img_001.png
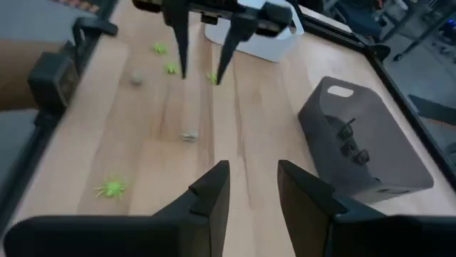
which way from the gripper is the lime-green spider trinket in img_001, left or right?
Left
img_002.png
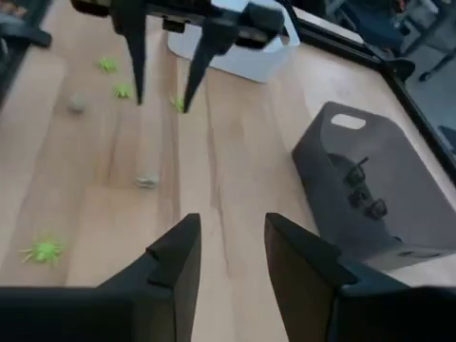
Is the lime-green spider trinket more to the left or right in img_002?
Left
